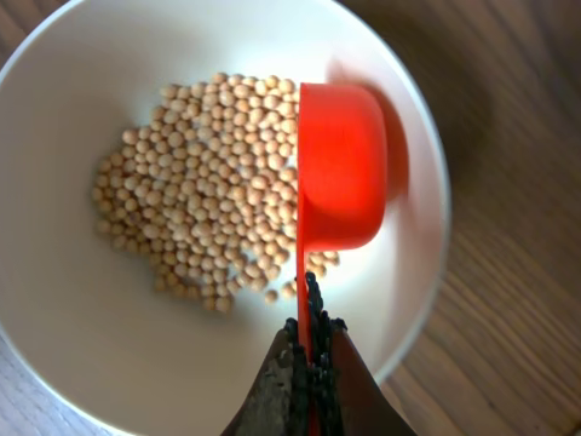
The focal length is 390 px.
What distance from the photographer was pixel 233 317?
0.653ft

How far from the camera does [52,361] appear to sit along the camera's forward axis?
0.148 metres

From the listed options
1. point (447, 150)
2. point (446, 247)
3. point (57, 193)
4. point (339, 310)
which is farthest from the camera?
point (447, 150)

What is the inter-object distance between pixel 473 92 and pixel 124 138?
190 mm

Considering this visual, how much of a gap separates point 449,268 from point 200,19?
186 mm

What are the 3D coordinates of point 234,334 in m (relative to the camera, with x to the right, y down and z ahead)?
(-0.028, 0.058, 0.197)

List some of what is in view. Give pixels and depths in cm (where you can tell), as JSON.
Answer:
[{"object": "red scoop", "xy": [339, 164]}, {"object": "white bowl", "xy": [32, 158], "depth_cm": 14.7}, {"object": "soybeans", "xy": [201, 207], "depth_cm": 19.1}]

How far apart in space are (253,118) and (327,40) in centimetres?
5.9

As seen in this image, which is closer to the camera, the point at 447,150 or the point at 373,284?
the point at 373,284

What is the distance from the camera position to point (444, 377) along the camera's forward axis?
0.238m

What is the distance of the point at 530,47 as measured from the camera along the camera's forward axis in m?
0.218

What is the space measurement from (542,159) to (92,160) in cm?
23.9

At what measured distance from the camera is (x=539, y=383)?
0.769 ft

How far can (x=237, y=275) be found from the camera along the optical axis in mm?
195

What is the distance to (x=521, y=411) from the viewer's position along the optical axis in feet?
0.776

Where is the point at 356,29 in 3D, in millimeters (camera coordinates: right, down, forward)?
(21, -59, 122)

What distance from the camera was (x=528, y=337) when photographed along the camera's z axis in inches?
9.15

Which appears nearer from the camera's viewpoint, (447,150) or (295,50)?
(295,50)
